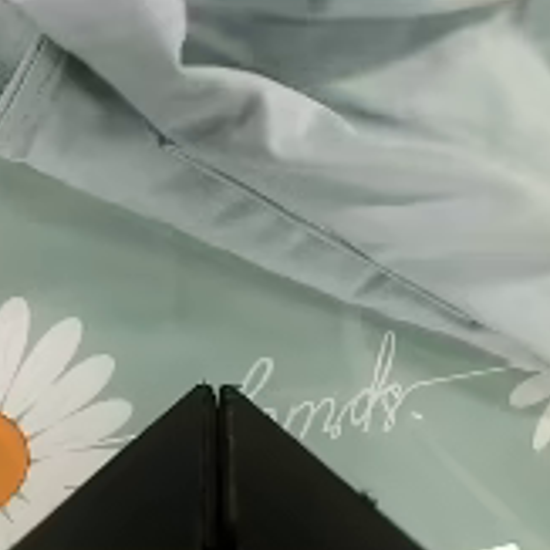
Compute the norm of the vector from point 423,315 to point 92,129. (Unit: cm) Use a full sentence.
In the real scene, point 423,315 and point 92,129 are separated by 17.4 cm, point to point.

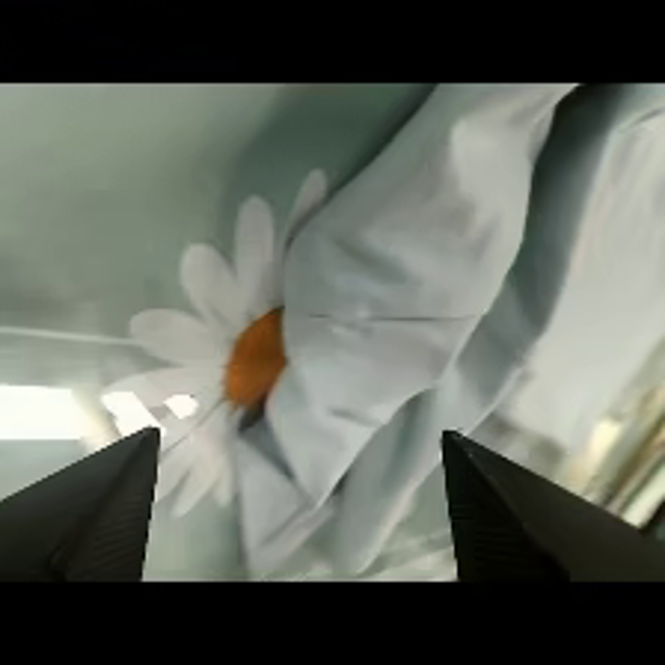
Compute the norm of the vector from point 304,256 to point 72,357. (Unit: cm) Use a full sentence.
In the real scene, point 304,256 and point 72,357 are separated by 7.8 cm, point to point.

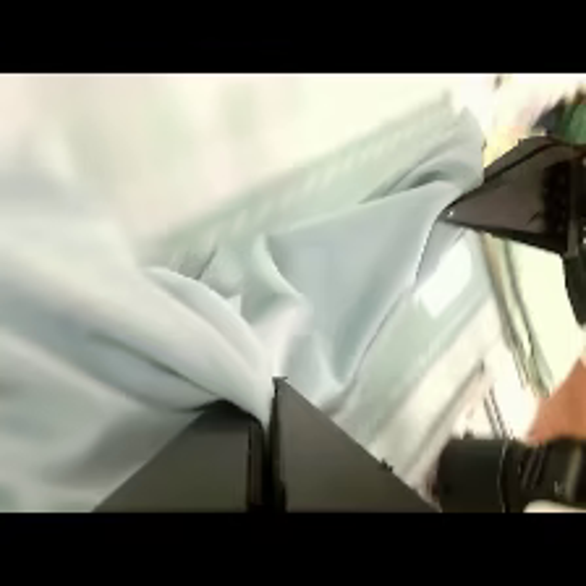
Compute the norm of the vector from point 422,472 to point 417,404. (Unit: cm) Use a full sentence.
In the real scene, point 422,472 and point 417,404 are separated by 7.2 cm, point to point.

